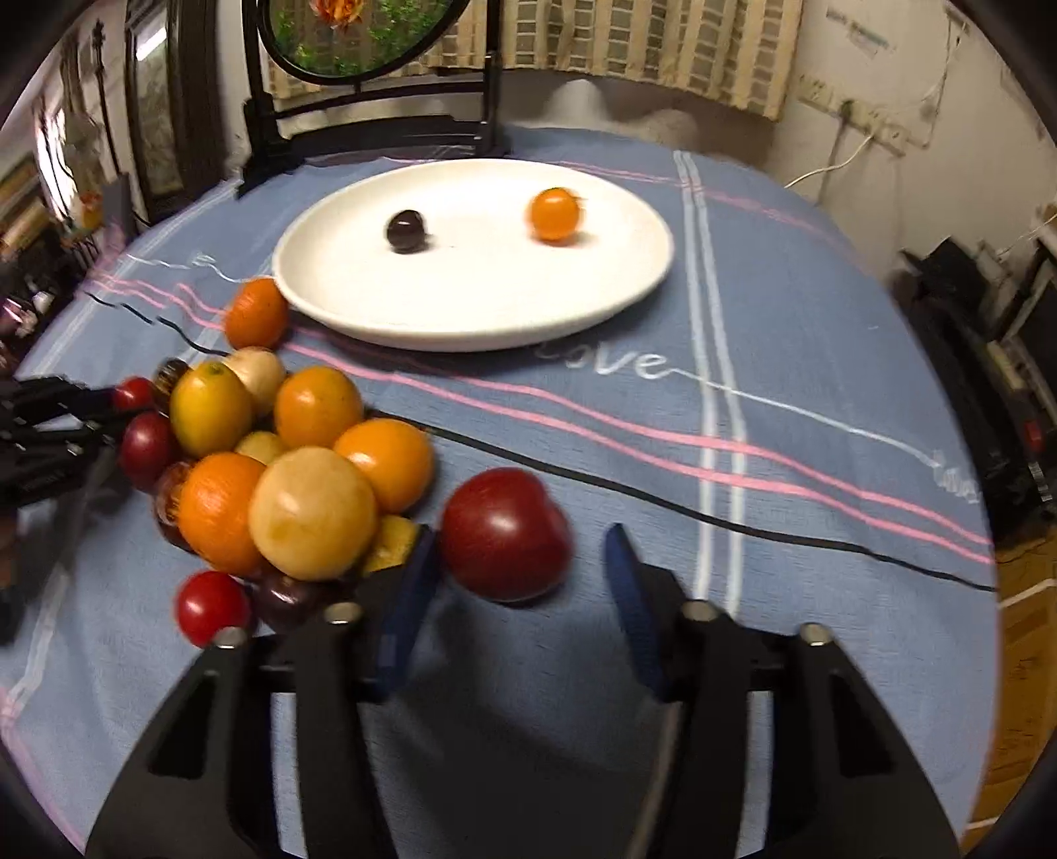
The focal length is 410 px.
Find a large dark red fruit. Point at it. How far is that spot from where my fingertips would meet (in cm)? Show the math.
Where the fingertips would meet: at (526, 543), depth ≈ 12.9 cm
Large dark red fruit: at (506, 522), depth ≈ 10.7 cm
Forward = object depth − fingertip depth = 10.7 − 12.9 = -2.2 cm
Right of the fingertips ≈ -0.6 cm
Down from the fingertips ≈ -1.2 cm
Total distance = √(forward² + right² + down²) = √((-2.2)² + (-0.6)² + (-1.2)²) = 2.6 cm
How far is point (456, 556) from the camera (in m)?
0.110
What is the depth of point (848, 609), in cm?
11.0
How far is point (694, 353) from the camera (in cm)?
19.3
